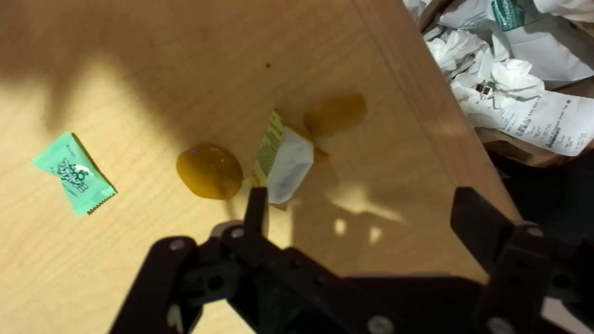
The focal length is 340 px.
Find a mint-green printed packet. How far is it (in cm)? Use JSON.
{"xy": [77, 174], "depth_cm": 25.4}
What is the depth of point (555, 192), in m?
0.509
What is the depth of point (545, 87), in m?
0.515
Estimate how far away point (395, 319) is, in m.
0.071
